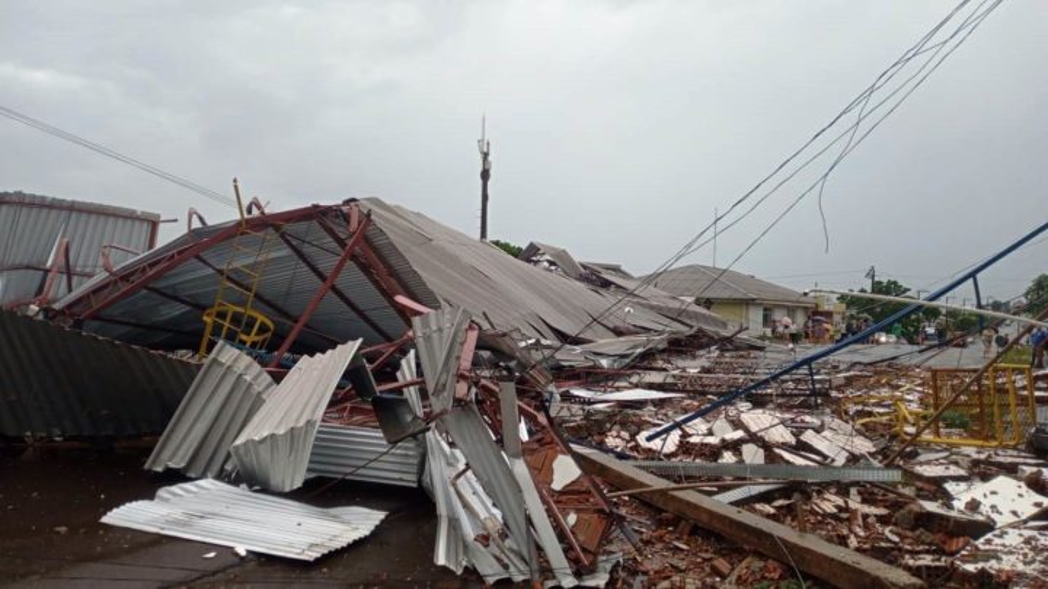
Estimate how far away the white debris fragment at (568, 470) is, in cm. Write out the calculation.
Endpoints: (559, 454), (559, 490)
Real size ~ 23.2 cm
Apparent size = 490 - 454 = 36 px
Focal length ~ 670 px
Depth = focal length * real size / apparent size = 670 * 23.2 / 36 = 431.8 cm
